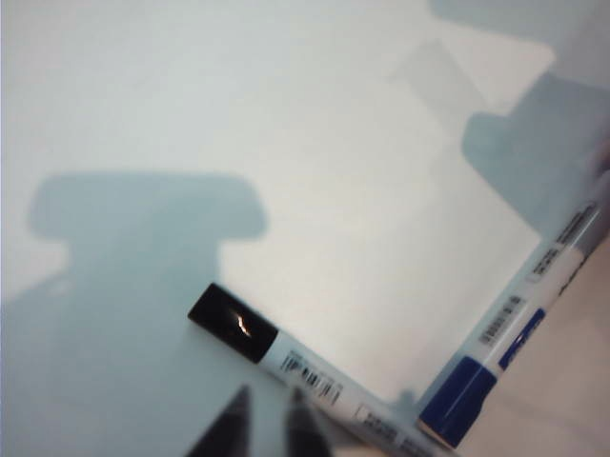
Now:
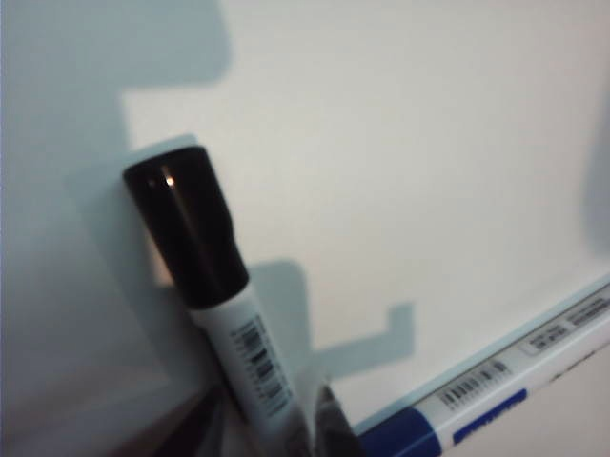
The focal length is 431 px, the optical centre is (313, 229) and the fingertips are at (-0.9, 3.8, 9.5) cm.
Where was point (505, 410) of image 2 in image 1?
[533, 330]
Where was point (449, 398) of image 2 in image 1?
[486, 338]
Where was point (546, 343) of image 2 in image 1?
[545, 267]
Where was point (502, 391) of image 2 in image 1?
[522, 317]
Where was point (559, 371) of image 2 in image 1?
[563, 284]
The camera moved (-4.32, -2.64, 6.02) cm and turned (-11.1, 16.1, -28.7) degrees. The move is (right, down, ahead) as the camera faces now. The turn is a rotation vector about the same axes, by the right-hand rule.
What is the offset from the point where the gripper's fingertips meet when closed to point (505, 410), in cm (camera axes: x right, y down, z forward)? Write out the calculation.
Same point in image 1: (533, 330)
Lens distortion: small
Corrected for the turn = (533, 330) rotated by (11.1, -16.1, 28.7) degrees = (349, 297)
Disparity in x = 349 - 505 = -156 px
Pixels from centre = 349 - 313 = 36 px
Depth = (focal length * move right - pixels from centre * move ahead) / disparity = (431 * (-4.32) - 36 * 6.02) / (-156) = (-1861.92 - 216.72) / (-156) = -2078.64 / (-156) = 13.3 cm
Right of the camera = (x - centre x) * depth / focal length = (505 - 313) * 13.3 / 431 = 5.9 cm
Down from the camera = (y - centre y) * depth / focal length = (410 - 229) * 13.3 / 431 = 5.6 cm
From the fingertips = (right, down, depth) - fingertips = (5.9, 5.6, 13.3) - (-0.9, 3.8, 9.5) = (6.8, 1.8, 3.8) cm
Between the fingers? no
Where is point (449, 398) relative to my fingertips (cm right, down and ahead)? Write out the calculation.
Same point in image 1: (486, 338)
Lens distortion: small
Corrected for the turn = (486, 338) rotated by (11.1, -16.1, 28.7) degrees = (311, 286)
Disparity in x = 311 - 449 = -138 px
Pixels from centre = 311 - 313 = -2 px
Depth = (focal length * move right - pixels from centre * move ahead) / disparity = (431 * (-4.32) - (-2) * 6.02) / (-138) = (-1861.92 - (-12.04)) / (-138) = -1849.88 / (-138) = 13.4 cm
Right of the camera = (x - centre x) * depth / focal length = (449 - 313) * 13.4 / 431 = 4.2 cm
Down from the camera = (y - centre y) * depth / focal length = (398 - 229) * 13.4 / 431 = 5.3 cm
From the fingertips = (right, down, depth) - fingertips = (4.2, 5.3, 13.4) - (-0.9, 3.8, 9.5) = (5.1, 1.5, 3.9) cm
Between the fingers? no
